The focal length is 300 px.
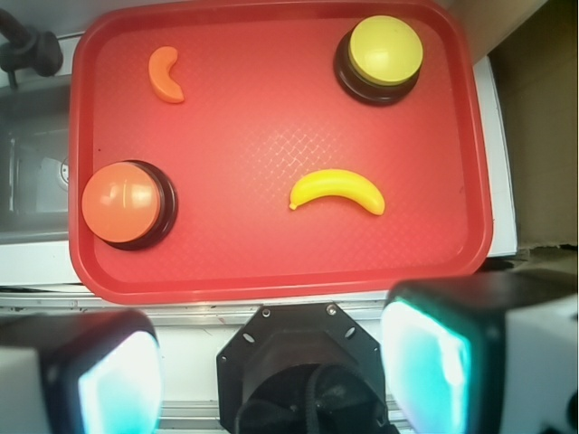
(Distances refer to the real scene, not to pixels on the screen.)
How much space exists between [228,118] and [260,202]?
8.4 centimetres

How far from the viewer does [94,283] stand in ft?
0.835

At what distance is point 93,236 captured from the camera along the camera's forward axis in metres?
0.268

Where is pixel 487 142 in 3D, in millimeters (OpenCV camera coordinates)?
(217, -81, 291)

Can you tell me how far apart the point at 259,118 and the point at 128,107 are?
0.413ft

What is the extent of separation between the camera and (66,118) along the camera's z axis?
0.910 ft

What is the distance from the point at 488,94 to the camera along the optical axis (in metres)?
0.295

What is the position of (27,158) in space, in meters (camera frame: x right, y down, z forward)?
(-0.243, -0.062, 0.274)

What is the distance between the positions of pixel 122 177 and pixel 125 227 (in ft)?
0.133

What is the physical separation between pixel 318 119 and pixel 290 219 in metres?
0.099

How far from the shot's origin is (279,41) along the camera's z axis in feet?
0.938

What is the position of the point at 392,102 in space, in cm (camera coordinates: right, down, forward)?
(11.3, -11.4, 28.1)

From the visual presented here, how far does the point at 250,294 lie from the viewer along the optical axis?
0.855 ft

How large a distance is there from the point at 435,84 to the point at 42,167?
39.6cm

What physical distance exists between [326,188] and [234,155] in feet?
0.293

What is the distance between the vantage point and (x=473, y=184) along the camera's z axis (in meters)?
0.276

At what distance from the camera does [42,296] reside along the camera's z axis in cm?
26.6

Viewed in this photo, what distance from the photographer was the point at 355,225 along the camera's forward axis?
27.5 cm
